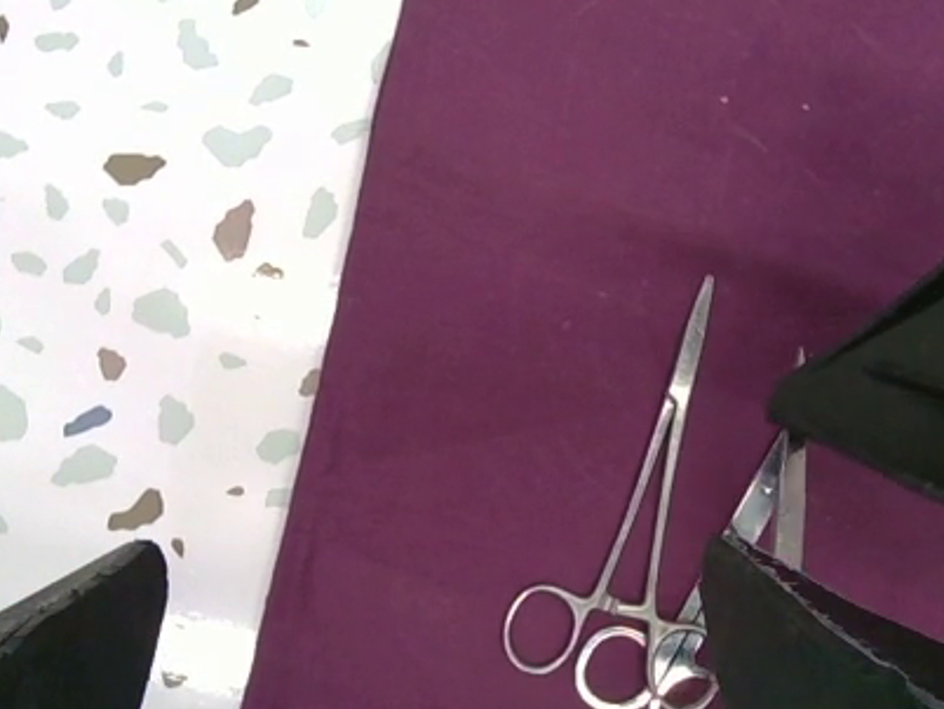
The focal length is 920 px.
Query: Does the end effector need a leftward or rightward shift to align with the forceps at (656, 458)?
Result: right
Query: So how far away from us is the forceps at (656, 458) in this picture?
Result: 30.2 cm
